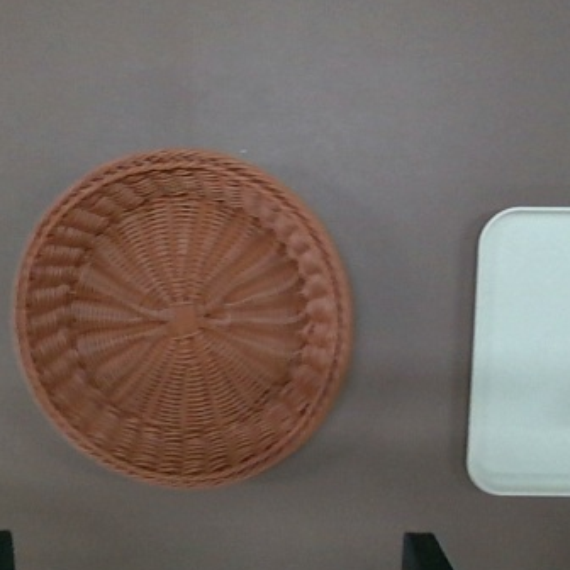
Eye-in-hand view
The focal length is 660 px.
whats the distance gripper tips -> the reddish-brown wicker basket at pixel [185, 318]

Around 446 mm.

